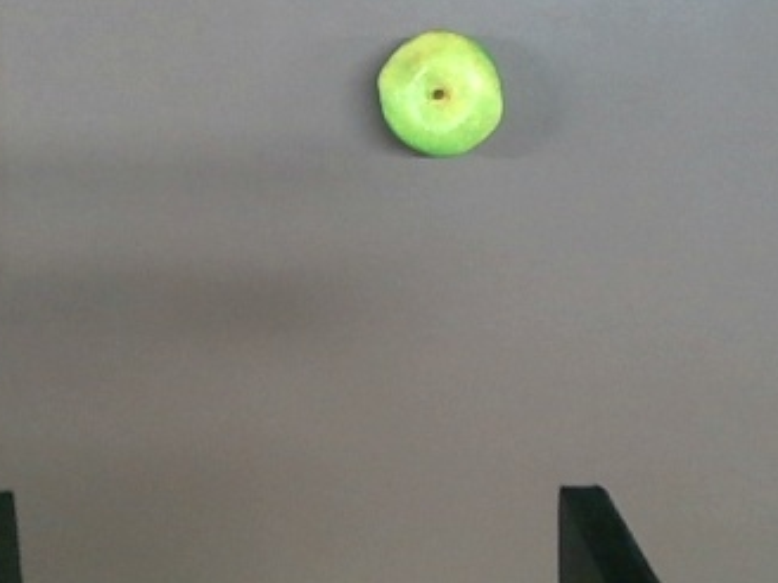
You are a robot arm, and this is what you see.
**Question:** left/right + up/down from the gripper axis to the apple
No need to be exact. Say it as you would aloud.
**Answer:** right: sixty-nine millimetres and up: sixty-six millimetres

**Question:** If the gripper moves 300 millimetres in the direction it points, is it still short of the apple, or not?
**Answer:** yep

